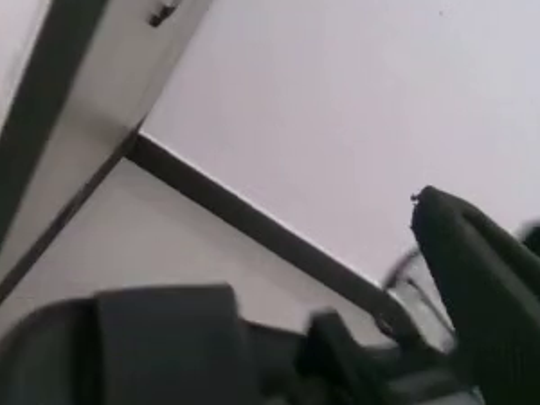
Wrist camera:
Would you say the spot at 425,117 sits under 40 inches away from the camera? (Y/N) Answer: N
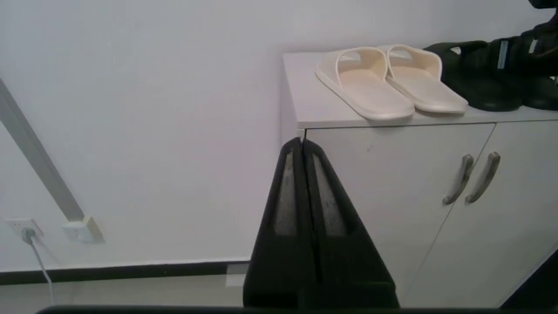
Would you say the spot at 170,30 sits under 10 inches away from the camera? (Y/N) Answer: N
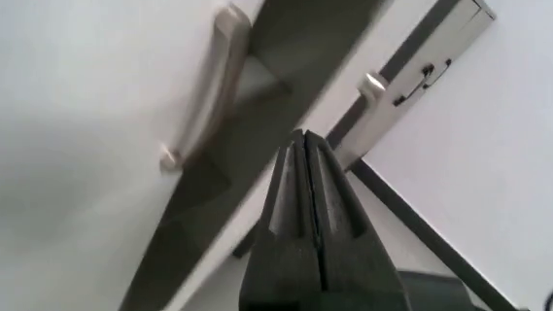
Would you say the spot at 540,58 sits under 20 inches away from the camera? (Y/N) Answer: N
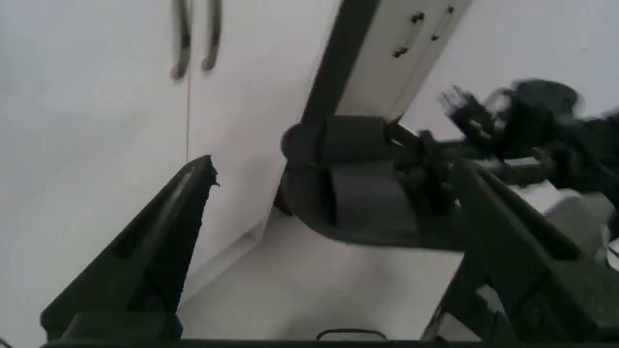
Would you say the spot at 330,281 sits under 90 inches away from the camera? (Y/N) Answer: Y
